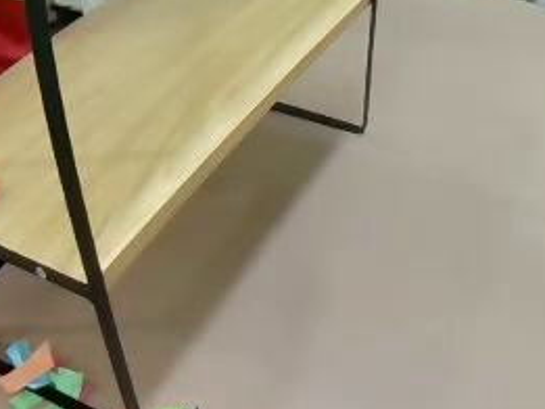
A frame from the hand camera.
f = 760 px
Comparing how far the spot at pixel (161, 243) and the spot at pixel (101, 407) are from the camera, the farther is the spot at pixel (161, 243).
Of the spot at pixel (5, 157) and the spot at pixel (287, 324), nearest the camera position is the spot at pixel (5, 157).
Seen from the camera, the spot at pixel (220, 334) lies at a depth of 574mm.
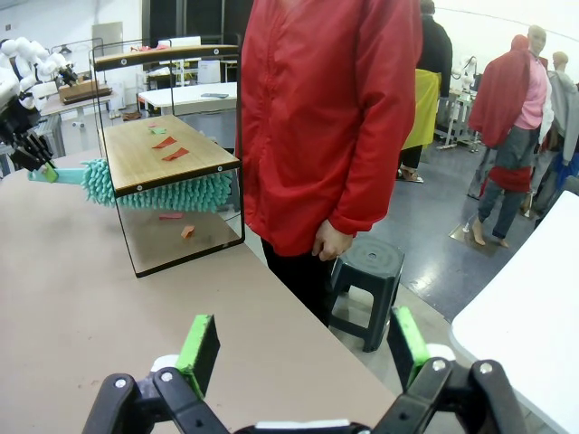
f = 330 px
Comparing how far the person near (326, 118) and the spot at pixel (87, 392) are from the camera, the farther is the person near (326, 118).
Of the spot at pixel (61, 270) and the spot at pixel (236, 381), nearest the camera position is the spot at pixel (236, 381).
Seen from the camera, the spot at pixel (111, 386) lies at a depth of 82mm.
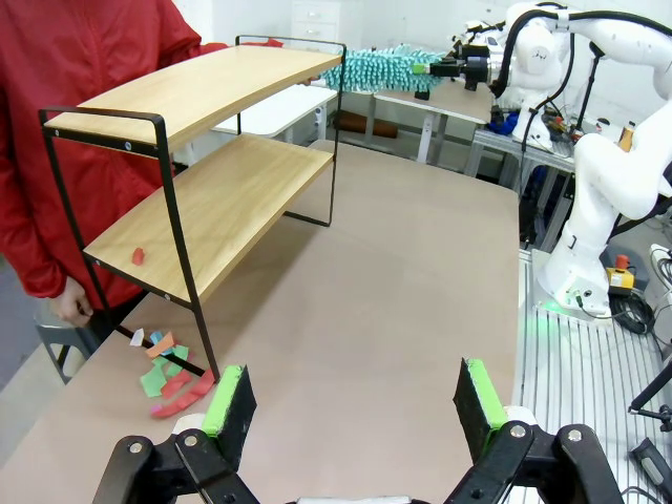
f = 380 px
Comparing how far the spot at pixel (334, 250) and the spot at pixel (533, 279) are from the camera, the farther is the spot at pixel (533, 279).
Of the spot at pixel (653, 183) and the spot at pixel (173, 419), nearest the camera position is the spot at pixel (173, 419).
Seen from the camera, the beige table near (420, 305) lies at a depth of 624mm.
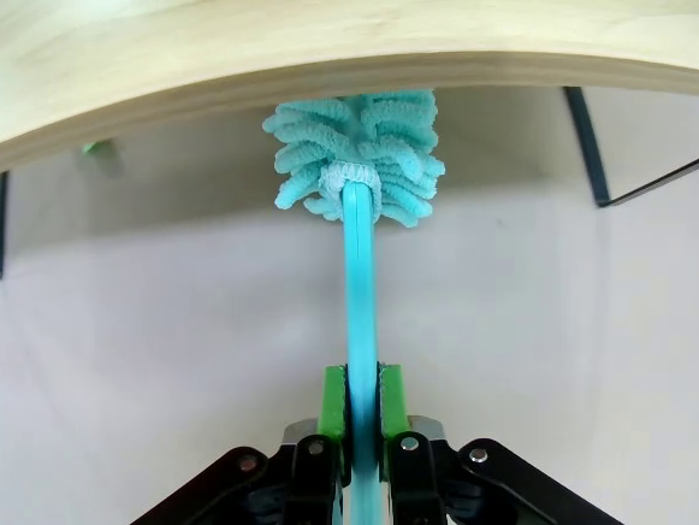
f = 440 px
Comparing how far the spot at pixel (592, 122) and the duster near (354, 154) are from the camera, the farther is the spot at pixel (592, 122).
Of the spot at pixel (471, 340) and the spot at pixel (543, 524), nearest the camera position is the spot at pixel (543, 524).
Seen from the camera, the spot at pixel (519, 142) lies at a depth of 233mm.
